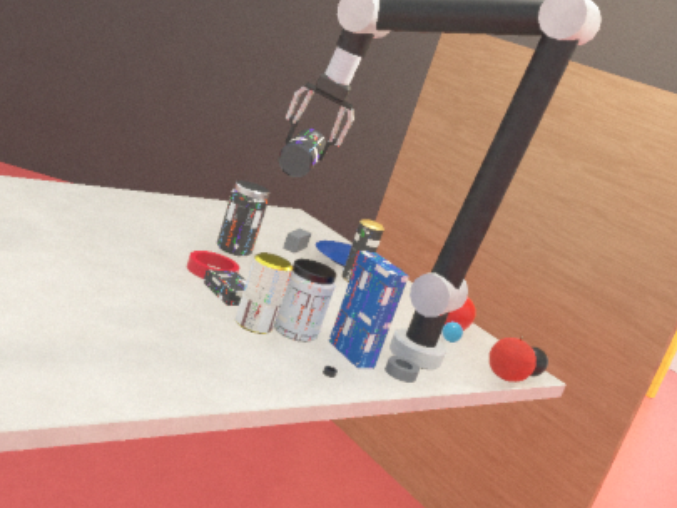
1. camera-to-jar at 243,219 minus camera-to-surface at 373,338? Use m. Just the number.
0.32
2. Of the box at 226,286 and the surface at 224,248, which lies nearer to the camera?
box at 226,286
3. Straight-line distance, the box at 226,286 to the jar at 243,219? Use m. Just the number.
0.26
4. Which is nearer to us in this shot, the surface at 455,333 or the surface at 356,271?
surface at 356,271
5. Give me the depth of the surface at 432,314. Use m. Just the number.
1.45
